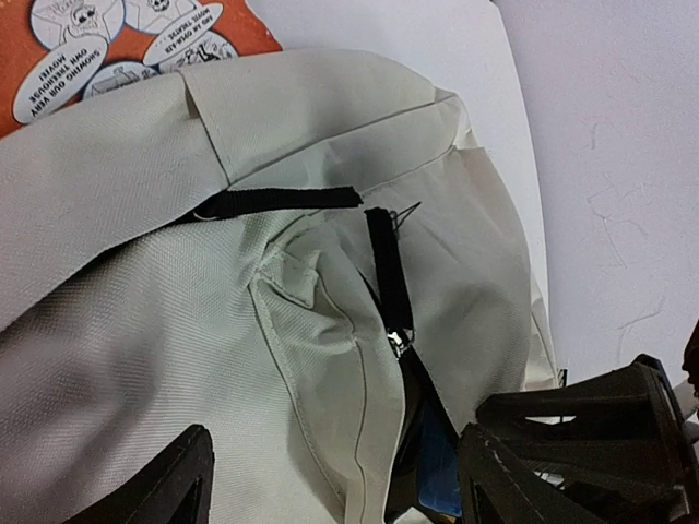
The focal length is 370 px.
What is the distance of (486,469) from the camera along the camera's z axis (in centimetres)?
7.4

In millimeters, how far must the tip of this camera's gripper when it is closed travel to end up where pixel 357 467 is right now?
67

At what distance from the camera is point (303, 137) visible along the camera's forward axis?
15.1cm

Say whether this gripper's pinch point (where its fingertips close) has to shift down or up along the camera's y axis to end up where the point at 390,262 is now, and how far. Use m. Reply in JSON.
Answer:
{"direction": "up", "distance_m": 0.049}

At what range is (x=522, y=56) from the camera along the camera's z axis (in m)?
0.551

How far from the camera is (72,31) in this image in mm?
96

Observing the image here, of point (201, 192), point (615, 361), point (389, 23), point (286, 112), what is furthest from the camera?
point (615, 361)

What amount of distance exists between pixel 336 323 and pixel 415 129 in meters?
0.127

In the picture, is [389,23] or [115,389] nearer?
[115,389]

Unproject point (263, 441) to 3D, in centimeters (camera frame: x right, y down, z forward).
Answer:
(-3.3, 8.0, 14.3)

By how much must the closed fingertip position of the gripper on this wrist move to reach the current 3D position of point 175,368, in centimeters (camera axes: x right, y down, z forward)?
(-5.6, -1.4, 1.9)

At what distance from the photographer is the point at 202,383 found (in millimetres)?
121

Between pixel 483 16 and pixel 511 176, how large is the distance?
0.825ft

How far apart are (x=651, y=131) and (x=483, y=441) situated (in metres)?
0.637

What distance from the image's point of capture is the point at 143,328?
0.103 meters

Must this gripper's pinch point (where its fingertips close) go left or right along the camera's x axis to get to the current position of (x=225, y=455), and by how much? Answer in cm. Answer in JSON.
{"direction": "left", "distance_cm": 4.5}

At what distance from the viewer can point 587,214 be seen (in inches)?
21.43

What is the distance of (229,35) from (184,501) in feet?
0.585

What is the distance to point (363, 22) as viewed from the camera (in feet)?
0.823

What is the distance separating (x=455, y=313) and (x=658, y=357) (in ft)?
2.115

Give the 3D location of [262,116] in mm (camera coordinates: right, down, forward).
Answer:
(-30, -55, 137)

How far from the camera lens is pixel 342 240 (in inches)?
5.78

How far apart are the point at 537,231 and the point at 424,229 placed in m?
0.469

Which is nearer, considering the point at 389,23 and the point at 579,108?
the point at 389,23

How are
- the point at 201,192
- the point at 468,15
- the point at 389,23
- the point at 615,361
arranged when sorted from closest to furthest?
the point at 201,192
the point at 389,23
the point at 468,15
the point at 615,361

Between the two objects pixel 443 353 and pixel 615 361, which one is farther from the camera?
pixel 615 361

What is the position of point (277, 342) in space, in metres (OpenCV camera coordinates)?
(-0.025, 0.035, 0.145)
